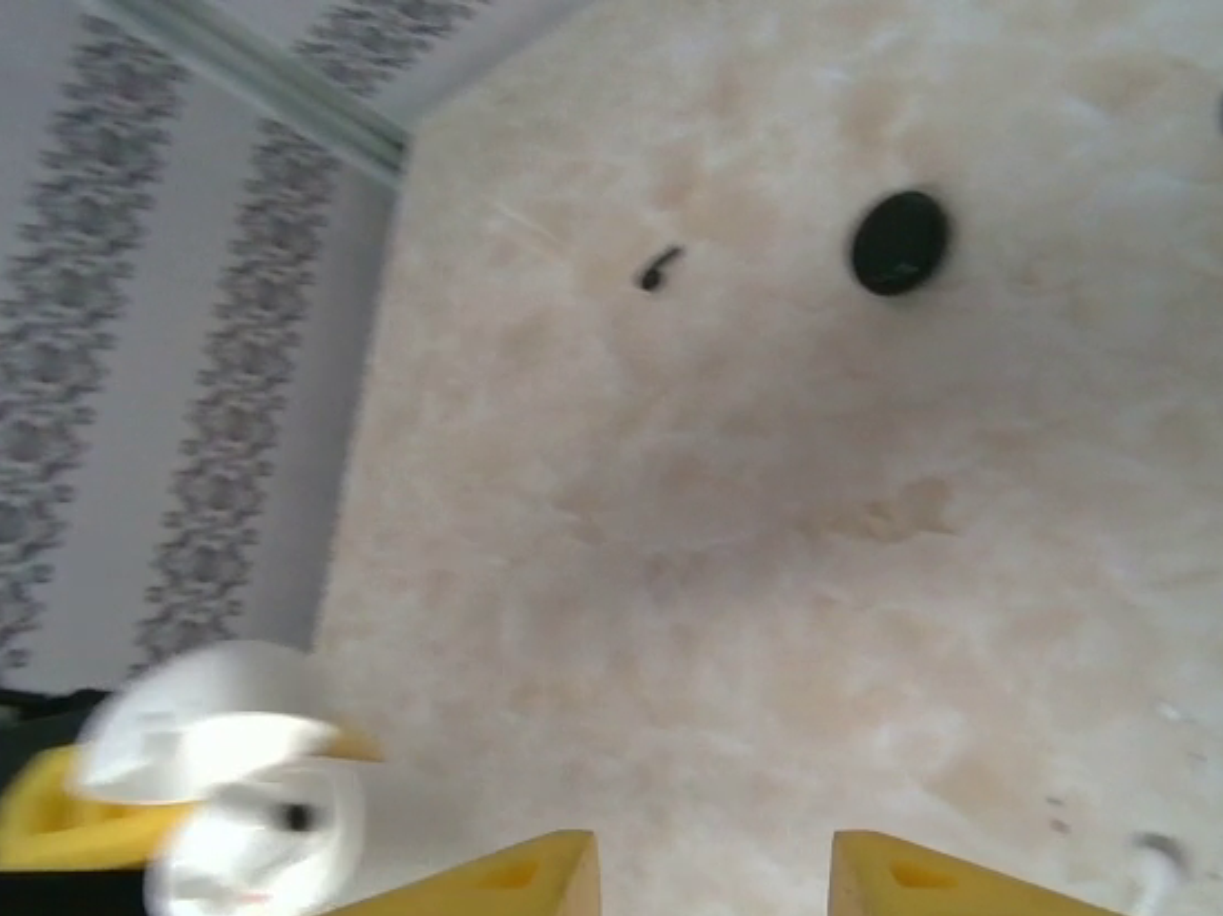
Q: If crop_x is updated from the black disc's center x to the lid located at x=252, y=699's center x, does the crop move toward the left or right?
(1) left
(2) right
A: (1)
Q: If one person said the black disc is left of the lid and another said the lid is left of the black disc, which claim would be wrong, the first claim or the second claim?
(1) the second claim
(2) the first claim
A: (2)
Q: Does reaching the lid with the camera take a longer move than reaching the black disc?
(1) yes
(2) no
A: (2)
